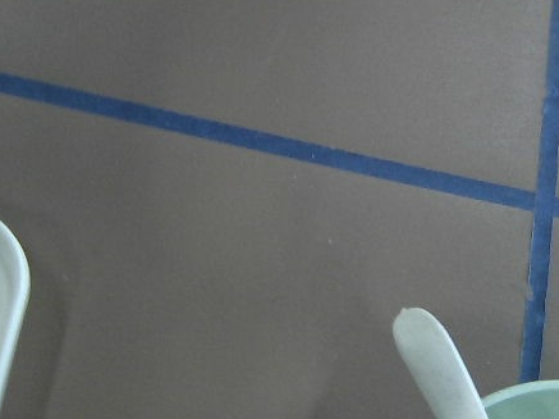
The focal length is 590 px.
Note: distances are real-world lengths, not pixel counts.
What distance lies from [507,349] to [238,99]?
0.171 metres

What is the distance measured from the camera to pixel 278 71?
297 mm

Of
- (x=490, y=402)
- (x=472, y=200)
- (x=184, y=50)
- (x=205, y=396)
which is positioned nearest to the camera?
(x=490, y=402)

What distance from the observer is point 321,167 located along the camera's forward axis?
11.09 inches

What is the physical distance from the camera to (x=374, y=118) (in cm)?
28.9

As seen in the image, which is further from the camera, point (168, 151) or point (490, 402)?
point (168, 151)

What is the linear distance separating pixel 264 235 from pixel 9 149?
0.406 ft

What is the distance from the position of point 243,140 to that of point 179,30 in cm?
6.8

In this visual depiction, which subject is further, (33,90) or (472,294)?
(33,90)

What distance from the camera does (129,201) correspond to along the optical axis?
0.910 ft

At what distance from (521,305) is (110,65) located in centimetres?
22.5

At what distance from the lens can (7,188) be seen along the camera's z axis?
0.279 metres

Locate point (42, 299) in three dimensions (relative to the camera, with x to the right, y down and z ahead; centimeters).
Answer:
(-10.1, 3.8, 26.4)

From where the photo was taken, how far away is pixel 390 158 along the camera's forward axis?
283 millimetres

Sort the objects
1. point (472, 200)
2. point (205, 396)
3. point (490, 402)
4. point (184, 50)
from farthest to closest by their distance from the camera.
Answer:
point (184, 50), point (472, 200), point (205, 396), point (490, 402)

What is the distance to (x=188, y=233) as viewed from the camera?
273 mm

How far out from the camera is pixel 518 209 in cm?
27.5

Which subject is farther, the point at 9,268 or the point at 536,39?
the point at 536,39

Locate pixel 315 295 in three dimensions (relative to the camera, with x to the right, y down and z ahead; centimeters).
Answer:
(1.6, 3.8, 26.4)

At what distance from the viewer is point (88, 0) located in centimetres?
30.8

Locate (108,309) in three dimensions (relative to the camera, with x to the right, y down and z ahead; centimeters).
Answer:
(-7.3, 4.3, 26.3)

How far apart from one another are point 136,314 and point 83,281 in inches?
1.09
